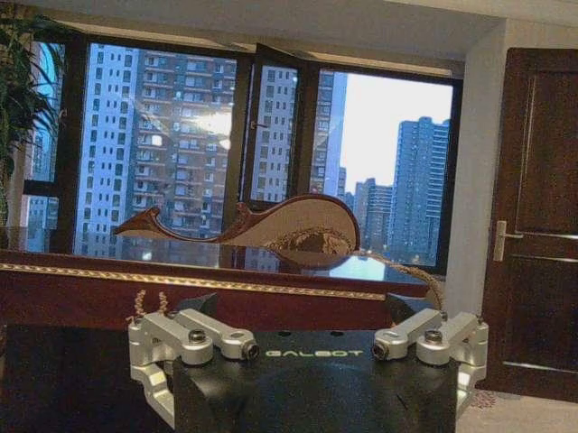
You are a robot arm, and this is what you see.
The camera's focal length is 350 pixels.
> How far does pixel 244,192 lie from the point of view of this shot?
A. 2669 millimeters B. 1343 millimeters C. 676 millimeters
A
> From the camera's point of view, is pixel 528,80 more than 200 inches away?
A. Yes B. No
B
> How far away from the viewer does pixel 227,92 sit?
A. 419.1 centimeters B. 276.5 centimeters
B
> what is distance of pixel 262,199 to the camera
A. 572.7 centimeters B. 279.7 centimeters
B
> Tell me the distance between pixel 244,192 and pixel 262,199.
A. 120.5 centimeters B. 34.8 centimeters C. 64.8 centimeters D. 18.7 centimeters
D
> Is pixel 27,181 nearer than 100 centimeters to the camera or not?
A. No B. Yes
A
